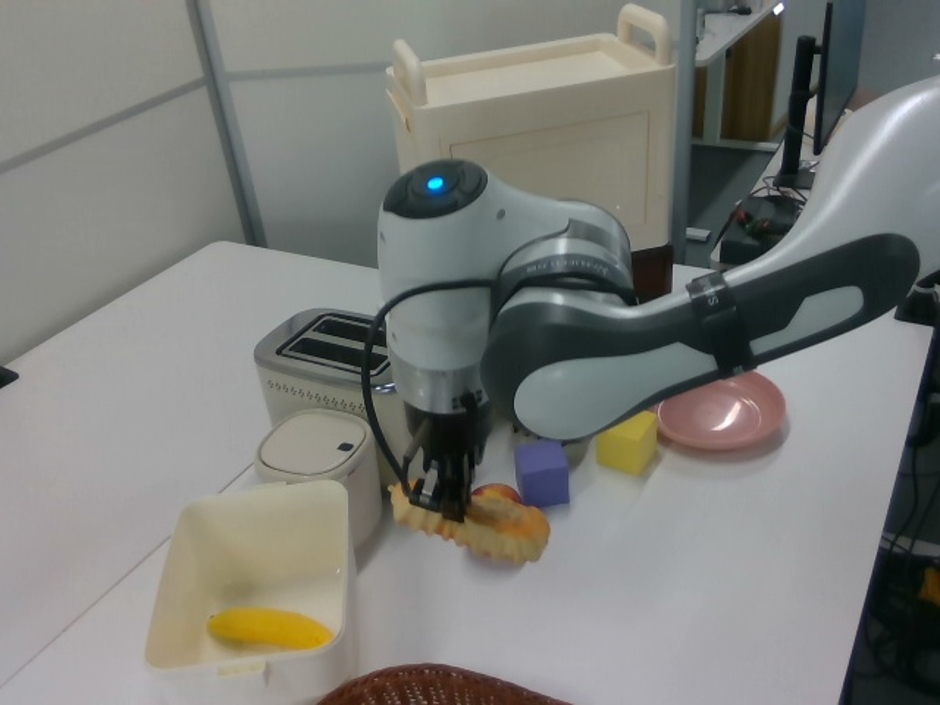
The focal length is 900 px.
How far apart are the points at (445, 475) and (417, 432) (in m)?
0.048
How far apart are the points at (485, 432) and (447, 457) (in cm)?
3.8
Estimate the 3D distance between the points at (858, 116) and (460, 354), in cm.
29.8
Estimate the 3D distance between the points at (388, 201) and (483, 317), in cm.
10.7
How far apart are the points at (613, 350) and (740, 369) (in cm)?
8.2
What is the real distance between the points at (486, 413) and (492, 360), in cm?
17.0
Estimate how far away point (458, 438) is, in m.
0.711
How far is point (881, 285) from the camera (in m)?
0.505
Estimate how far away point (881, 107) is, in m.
0.532
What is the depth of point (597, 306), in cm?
54.1
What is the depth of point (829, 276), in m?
0.500
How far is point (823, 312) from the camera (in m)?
0.512
